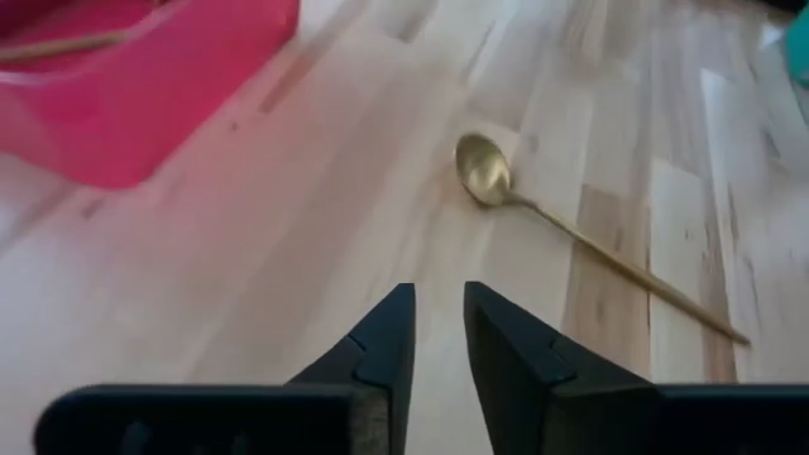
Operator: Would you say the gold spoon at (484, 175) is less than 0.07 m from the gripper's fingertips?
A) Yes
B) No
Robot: B
